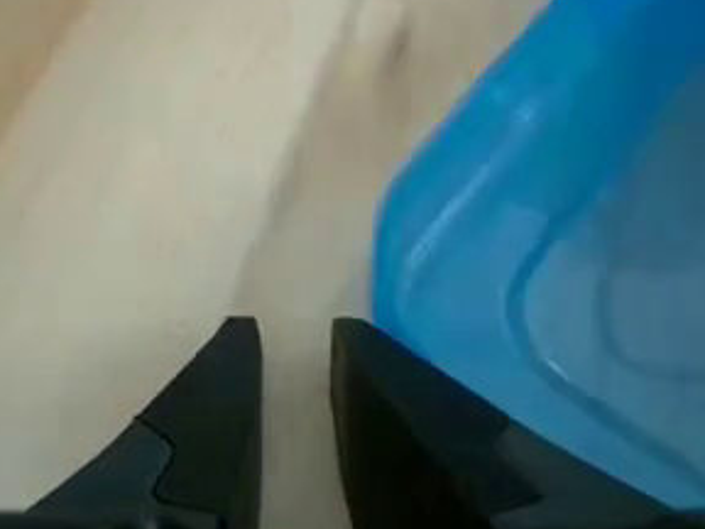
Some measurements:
(1) What's the depth to the surface at (307, 135) in centimetres? Answer in JSON.
Solution: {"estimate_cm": 13}
(2) Which one's nearer, the surface at (365, 140) or the surface at (62, 248)? Answer in JSON.
Solution: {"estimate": "surface at (62, 248)"}
(3) Give me the range from the camera to the surface at (84, 375). Measure in centimetres. Answer in JSON.
Solution: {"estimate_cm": 10}
(4) Distance from camera to the surface at (152, 84): does it exceed 6 cm? Answer in JSON.
Solution: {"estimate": true}
(5) How far back from the lens is the surface at (179, 133) in centimetres? Answer in JSON.
Solution: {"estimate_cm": 12}
